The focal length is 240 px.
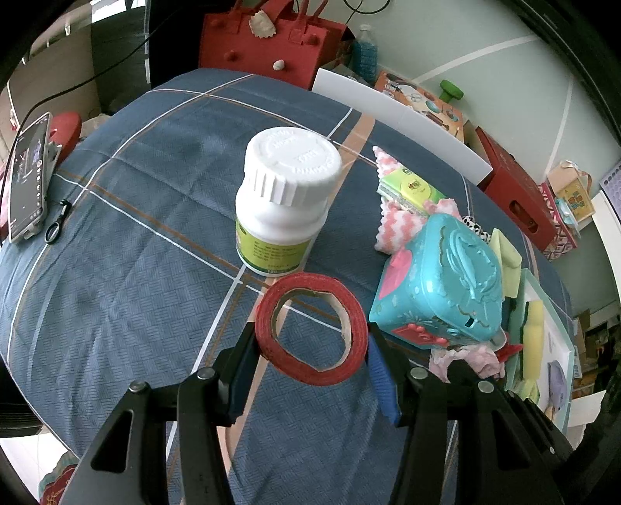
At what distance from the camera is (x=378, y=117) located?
14.83 inches

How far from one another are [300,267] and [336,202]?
0.282 ft

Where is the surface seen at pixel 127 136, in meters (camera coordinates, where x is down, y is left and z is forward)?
(-0.159, 0.222, 0.194)

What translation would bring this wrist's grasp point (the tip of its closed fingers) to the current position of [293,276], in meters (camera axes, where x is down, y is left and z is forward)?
(-0.030, 0.008, -0.013)

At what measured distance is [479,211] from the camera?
1.044ft

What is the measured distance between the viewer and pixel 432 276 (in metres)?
0.121

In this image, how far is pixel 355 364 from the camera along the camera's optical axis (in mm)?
105

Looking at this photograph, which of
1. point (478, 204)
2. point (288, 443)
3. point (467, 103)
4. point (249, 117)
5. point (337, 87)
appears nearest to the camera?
point (288, 443)

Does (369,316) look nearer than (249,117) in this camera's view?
Yes

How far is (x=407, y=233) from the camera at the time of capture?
0.674 ft

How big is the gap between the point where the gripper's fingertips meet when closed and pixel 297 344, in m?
0.042

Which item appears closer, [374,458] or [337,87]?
[374,458]

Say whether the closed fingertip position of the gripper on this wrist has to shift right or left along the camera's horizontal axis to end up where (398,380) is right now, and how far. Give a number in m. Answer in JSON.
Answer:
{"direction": "right", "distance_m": 0.032}

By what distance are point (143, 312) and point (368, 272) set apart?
188 mm

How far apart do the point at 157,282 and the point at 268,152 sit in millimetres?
127

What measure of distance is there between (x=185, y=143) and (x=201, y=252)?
0.140 metres

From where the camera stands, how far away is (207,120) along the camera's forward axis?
0.768 feet

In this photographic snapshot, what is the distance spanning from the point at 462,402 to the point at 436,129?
1.519 ft

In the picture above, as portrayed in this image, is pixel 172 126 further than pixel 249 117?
No

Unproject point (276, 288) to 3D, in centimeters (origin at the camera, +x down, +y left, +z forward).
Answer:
(1.0, 1.6, 11.4)

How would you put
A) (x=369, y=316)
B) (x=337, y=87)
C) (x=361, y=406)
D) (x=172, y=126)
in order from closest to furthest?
1. (x=361, y=406)
2. (x=369, y=316)
3. (x=172, y=126)
4. (x=337, y=87)

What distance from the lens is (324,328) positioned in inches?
6.92

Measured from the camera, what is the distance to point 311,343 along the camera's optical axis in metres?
0.169

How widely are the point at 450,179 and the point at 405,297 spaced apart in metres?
0.305

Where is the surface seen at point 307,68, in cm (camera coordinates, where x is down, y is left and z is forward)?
(-38.4, 0.3, 34.1)

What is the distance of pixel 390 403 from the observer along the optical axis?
0.071 m

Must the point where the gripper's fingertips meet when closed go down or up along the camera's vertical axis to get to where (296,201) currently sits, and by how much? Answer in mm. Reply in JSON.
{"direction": "up", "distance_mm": 66}
